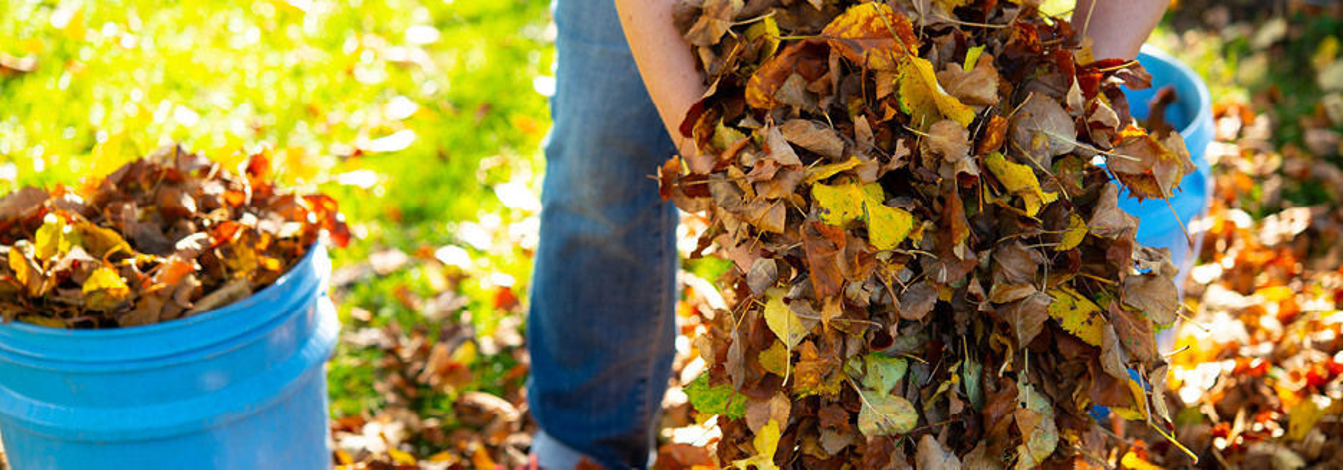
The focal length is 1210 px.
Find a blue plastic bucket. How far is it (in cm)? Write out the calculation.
Pixel: (1194, 183)
Edges: (1168, 349), (1177, 59)
Apparent size = sqrt((1177 - 1168)**2 + (349 - 59)**2) = 290 px
Actual size ~ 32.1 cm
Distance from the camera = focal length * actual size / apparent size = 1210 * 32.1 / 290 = 133.9 cm
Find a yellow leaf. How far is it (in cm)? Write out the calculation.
Pixel: (863, 212)
Edges: (812, 187), (908, 232)
Apparent size = sqrt((908 - 812)**2 + (232 - 187)**2) = 106 px
Actual size ~ 7.9 cm
Distance from the camera = focal length * actual size / apparent size = 1210 * 7.9 / 106 = 90.2 cm
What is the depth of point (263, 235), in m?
1.17
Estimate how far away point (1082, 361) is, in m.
0.97
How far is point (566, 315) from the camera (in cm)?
138.7
